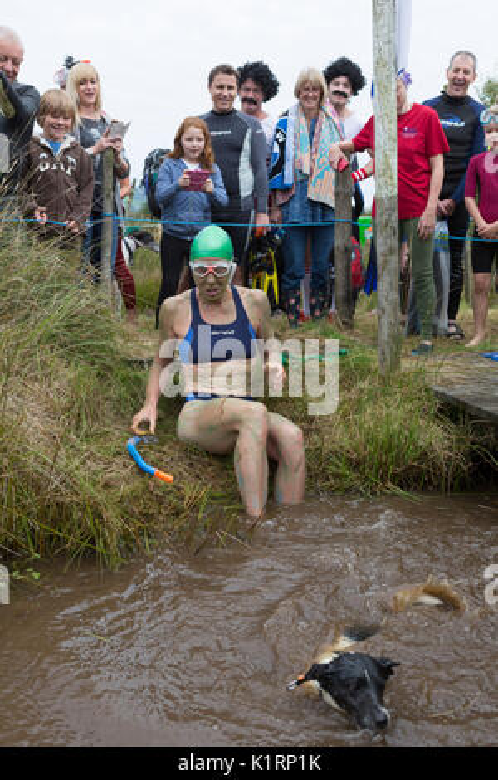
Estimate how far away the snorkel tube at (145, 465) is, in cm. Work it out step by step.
Opposite edges: (136, 436), (165, 483)
Real size: about 31.0 cm
Size in the image = sqrt((165 - 136)^2 + (483 - 436)^2) = 55 px
Focal length: about 770 px
Depth = focal length * real size / size in the image = 770 * 31.0 / 55 = 434.0 cm
